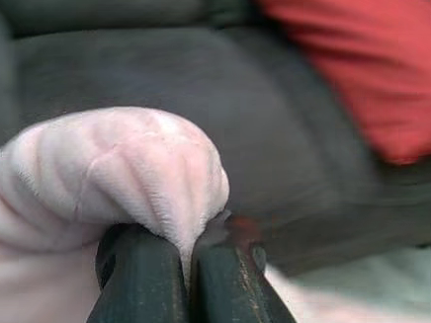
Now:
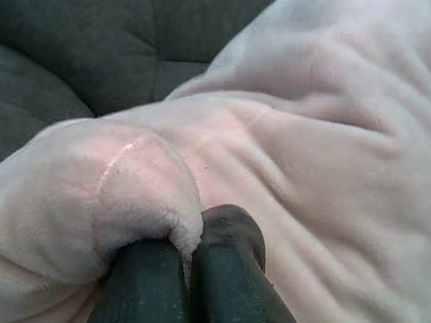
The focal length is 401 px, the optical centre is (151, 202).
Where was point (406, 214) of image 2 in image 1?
out of view
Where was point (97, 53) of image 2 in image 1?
out of view
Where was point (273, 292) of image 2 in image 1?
on the gripper
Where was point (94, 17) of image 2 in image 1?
out of view
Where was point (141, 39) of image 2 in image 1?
out of view
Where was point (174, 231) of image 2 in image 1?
moved
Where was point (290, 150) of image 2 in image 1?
out of view
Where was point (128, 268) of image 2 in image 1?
on the gripper
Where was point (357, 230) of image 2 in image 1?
out of view
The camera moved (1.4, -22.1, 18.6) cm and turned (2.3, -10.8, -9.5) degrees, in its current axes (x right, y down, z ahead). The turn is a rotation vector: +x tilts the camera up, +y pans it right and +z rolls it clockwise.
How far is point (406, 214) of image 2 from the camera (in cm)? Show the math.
Same point in image 1: out of view, so can't triangulate
Depth by eye ≈ 12.5 cm
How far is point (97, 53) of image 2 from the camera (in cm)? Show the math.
Same point in image 1: out of view, so can't triangulate
Depth by eye ≈ 56.6 cm
